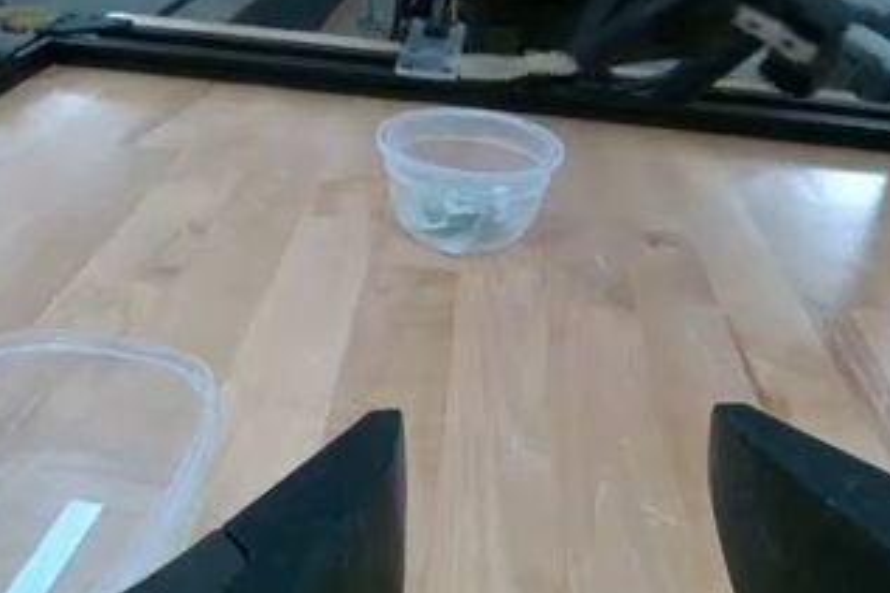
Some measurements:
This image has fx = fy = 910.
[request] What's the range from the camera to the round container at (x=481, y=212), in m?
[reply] 0.504m.
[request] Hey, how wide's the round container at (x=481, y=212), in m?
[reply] 0.089m.
